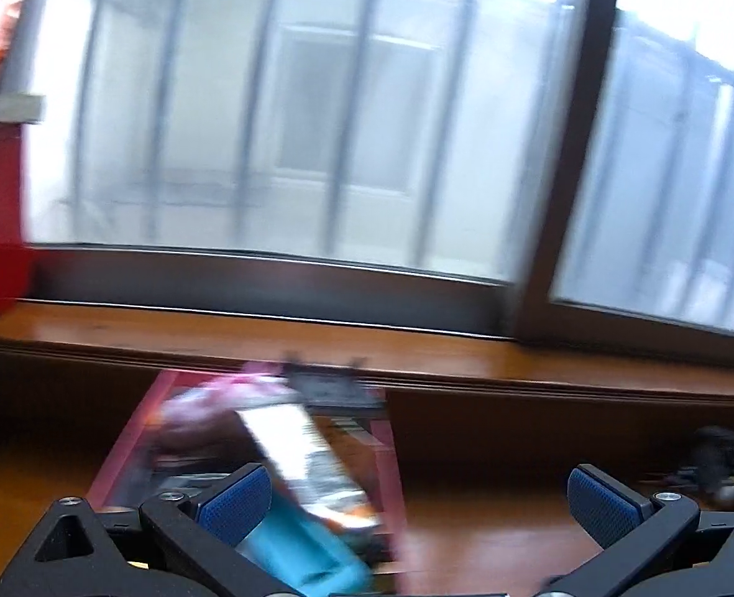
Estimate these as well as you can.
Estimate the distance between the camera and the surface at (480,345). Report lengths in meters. Looks like 0.458 m.
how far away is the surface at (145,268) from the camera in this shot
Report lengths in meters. 0.468 m or so.
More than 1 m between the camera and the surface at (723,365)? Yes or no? No
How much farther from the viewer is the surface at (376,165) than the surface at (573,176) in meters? Roughly 0.135 m.
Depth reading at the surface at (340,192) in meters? That's 0.569 m.
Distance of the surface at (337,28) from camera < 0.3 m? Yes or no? No
